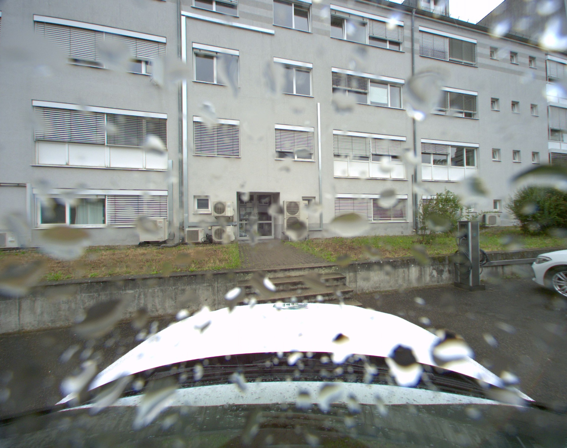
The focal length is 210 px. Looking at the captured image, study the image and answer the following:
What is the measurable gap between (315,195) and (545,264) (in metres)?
7.24

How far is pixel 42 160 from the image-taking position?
304 inches

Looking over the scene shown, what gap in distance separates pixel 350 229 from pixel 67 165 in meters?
11.7

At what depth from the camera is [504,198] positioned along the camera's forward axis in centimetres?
1293

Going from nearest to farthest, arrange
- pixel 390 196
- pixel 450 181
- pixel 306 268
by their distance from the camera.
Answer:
1. pixel 306 268
2. pixel 390 196
3. pixel 450 181

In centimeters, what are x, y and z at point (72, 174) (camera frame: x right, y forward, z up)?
(-786, 776, 173)

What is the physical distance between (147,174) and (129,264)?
520 cm

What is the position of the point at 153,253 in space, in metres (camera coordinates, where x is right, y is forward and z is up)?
(-3.97, 6.28, -0.89)

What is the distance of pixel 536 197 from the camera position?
8.28 m

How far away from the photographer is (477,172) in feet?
41.4

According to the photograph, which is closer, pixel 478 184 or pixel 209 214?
pixel 209 214

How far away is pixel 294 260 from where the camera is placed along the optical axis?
4.73 metres

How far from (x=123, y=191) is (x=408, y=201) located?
1314cm

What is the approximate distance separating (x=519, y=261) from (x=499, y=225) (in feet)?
30.2

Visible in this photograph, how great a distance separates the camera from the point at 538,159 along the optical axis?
13.8m

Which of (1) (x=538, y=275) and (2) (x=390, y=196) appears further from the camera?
(2) (x=390, y=196)

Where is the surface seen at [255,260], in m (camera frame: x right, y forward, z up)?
(-0.72, 4.71, -0.84)

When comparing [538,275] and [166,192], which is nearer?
[538,275]

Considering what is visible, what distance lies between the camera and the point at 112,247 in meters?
7.55

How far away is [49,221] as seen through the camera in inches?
337

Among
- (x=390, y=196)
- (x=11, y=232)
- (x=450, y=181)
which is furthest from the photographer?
(x=450, y=181)

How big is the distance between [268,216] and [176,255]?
8.56 m

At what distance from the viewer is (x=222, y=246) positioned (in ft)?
25.9
